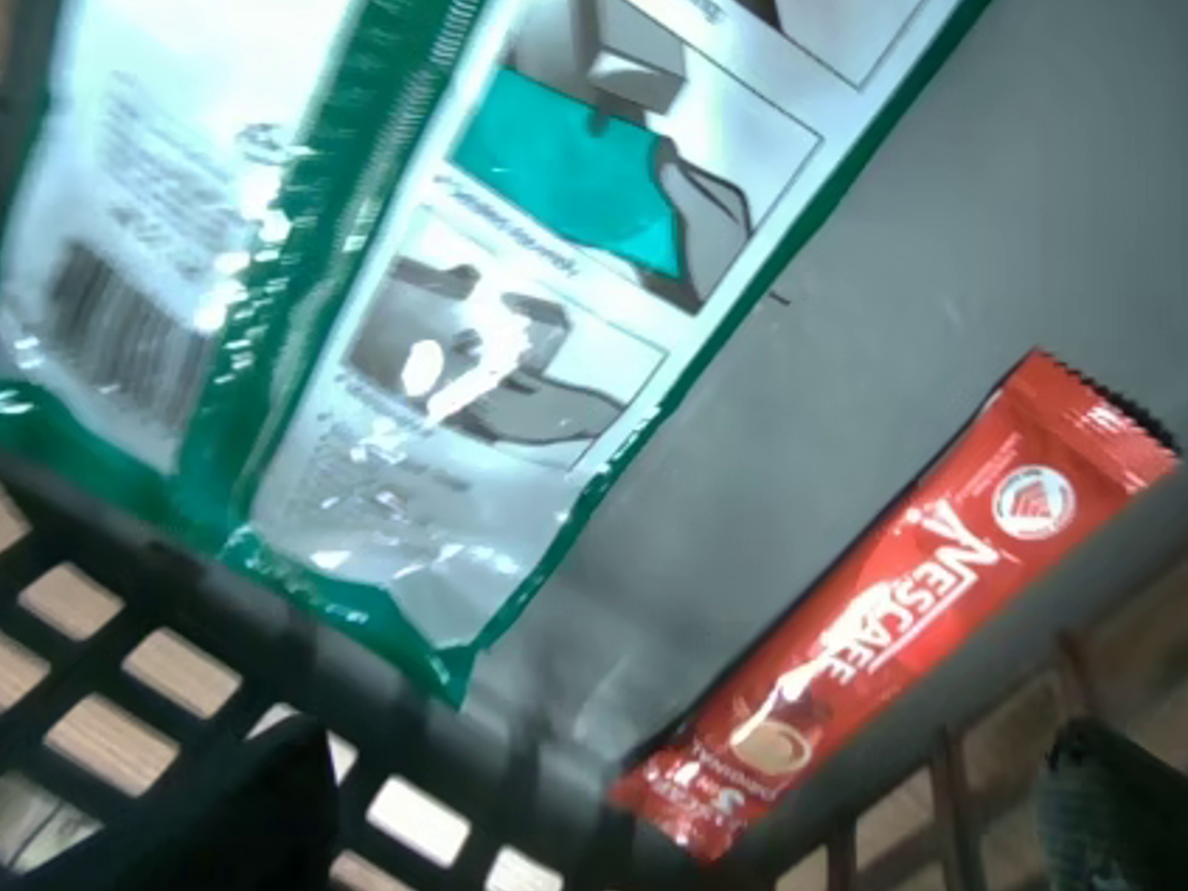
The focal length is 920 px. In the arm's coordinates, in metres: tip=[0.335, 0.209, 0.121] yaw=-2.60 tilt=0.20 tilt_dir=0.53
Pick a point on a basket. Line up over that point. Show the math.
Basket: pixel (32, 667)
Where the gripper would land: (776, 405)
Gap right in the picture ≈ -0.163 m
Gap up in the picture ≈ -0.068 m
Picture right, in the arm's axes = (cos(yaw), sin(yaw)) = (cos(-2.60), sin(-2.60)) = (-0.857, -0.516)
Picture up, in the arm's axes = (-sin(yaw), cos(yaw)) = (0.516, -0.857)
Move = gap right * picture right + gap up * picture up = -0.163 * (-0.857, -0.516) + (-0.068) * (0.516, -0.857) = (0.105, 0.142) m
New position = tip + move = (0.335, 0.209) + (0.105, 0.142) = (0.440, 0.351) m
Distance to move = sqrt(0.105^2 + 0.142^2) = 0.177 m
Lined up before moving (within 0.02 m)? 0.177 >= 0.02, so no
